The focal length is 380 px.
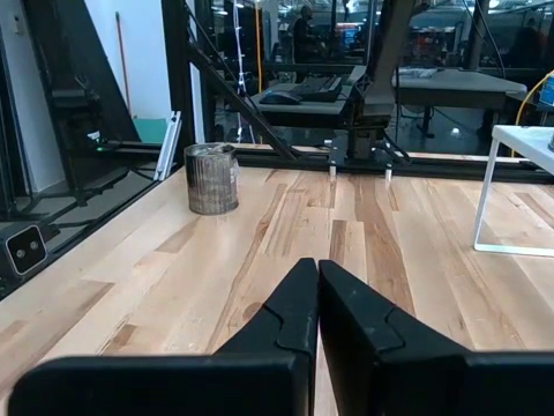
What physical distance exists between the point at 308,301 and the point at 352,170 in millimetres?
682

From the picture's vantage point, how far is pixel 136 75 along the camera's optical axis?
2.855 m

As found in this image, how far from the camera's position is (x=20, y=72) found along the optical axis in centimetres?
263.9

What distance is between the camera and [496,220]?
54.7 cm

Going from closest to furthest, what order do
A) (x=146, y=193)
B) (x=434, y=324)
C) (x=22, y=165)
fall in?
(x=434, y=324)
(x=146, y=193)
(x=22, y=165)

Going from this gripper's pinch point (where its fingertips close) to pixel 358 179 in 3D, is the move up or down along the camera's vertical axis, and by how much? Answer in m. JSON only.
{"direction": "up", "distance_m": 0.072}

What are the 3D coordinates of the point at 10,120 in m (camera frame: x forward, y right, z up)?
(2.569, -1.795, 0.588)

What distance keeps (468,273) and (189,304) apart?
307 mm

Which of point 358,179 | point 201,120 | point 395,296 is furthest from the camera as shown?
point 201,120

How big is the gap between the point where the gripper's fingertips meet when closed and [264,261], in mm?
338

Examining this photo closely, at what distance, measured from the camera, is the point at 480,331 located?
1.094 ft

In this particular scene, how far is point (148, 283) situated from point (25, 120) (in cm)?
294.1

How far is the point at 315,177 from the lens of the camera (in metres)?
0.719

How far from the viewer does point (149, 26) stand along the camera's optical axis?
273.9cm

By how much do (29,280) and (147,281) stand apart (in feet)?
0.415

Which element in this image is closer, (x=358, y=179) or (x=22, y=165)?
(x=358, y=179)

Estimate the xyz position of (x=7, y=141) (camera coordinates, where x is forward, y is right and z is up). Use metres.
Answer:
(2.601, -1.841, 0.454)

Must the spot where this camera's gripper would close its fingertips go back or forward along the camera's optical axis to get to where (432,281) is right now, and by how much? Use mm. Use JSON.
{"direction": "forward", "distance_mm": 296}

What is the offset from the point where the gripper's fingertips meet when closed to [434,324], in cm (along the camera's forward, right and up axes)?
(23.3, 13.2, -8.8)

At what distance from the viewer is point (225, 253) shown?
460mm

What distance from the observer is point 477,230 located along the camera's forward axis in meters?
0.465

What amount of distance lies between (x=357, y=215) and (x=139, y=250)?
1.014 feet

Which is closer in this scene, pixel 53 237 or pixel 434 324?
pixel 434 324

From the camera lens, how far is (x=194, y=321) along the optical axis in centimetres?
34.6

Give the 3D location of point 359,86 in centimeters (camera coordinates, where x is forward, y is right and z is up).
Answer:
(67.0, 14.8, 21.8)

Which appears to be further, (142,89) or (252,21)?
(142,89)
